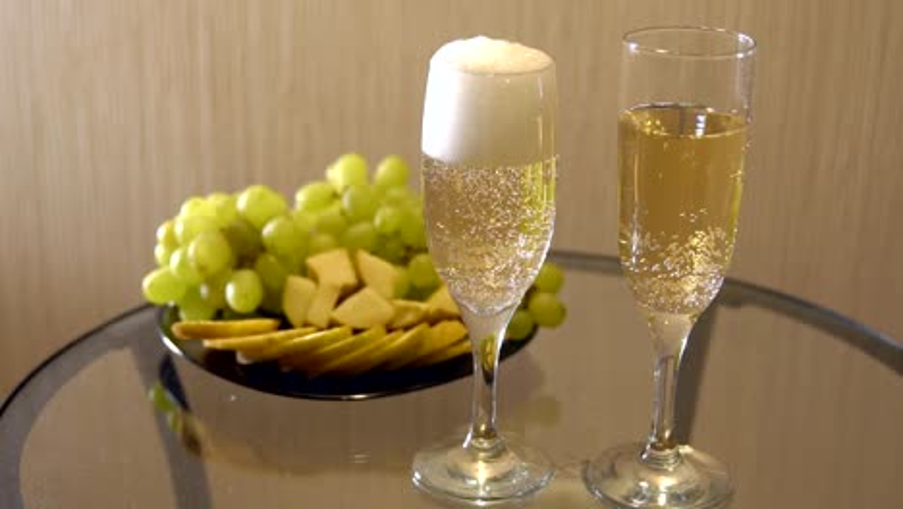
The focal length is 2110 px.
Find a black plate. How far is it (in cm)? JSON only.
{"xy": [319, 384], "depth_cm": 104.3}
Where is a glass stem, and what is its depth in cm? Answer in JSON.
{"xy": [666, 384], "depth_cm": 98.9}
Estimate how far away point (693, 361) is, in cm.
113.4
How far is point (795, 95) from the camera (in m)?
1.512
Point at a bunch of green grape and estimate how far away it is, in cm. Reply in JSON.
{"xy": [282, 240], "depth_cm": 111.7}
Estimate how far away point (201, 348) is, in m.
1.079
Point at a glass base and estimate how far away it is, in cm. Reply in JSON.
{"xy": [481, 471], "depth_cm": 99.0}
